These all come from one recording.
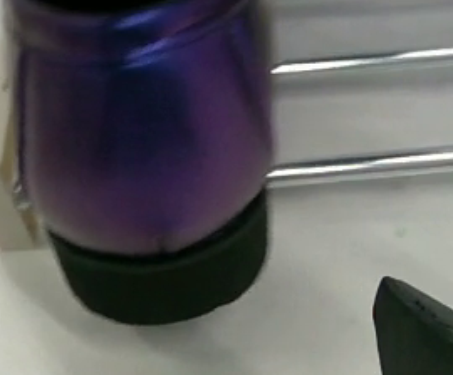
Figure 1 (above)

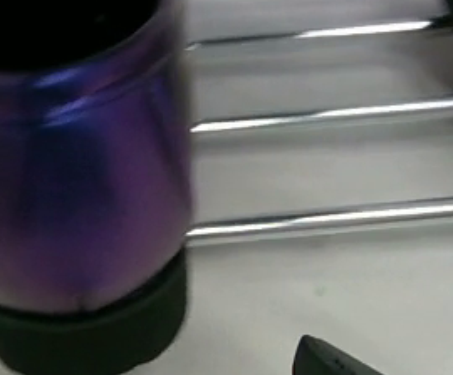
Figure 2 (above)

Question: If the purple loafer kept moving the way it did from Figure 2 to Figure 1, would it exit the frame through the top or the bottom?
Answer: the top

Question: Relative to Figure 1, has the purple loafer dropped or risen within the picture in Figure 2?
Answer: dropped

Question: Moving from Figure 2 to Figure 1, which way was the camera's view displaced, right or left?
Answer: left

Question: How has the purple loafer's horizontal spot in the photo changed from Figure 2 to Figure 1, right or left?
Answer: right

